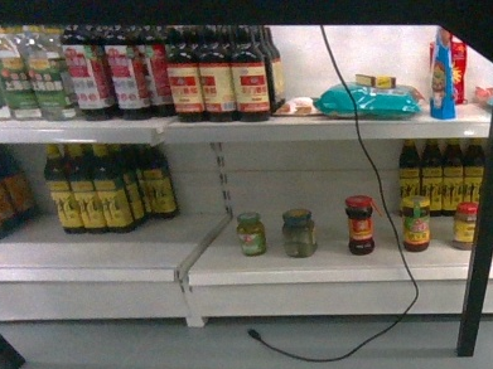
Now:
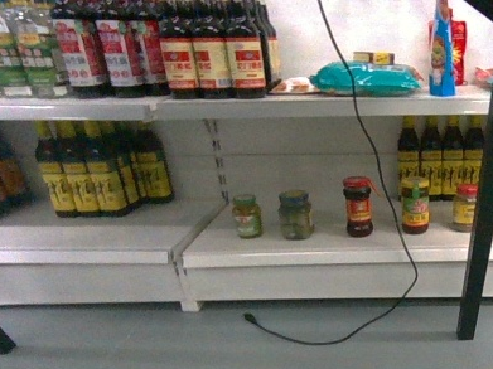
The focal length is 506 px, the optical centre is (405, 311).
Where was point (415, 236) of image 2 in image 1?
[416, 254]
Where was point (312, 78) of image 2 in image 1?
[315, 101]
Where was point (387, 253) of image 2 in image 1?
[389, 271]
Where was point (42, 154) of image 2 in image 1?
[50, 172]
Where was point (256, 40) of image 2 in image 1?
[261, 65]
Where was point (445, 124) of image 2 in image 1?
[446, 143]
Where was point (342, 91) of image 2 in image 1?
[344, 114]
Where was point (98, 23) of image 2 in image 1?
[107, 48]
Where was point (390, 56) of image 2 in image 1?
[391, 79]
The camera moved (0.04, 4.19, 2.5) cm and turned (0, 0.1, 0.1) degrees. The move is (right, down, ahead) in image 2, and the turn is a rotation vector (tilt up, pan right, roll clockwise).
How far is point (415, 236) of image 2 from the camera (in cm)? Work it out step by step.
In image 1: (416, 254)
Lens distortion: small
Without the rotation = (416, 254) rotated by (0, -0.1, -0.1) degrees = (415, 254)
Parallax in y = 254 - 236 = 18 px
Pixels from centre = 254 - 311 = -57 px
Depth = (focal length * move down - pixels from centre * move ahead) / parallax = (506 * 4.19 - (-57) * 2.5) / 18 = (2120.14 - (-142.5)) / 18 = 2262.64 / 18 = 125.7 cm
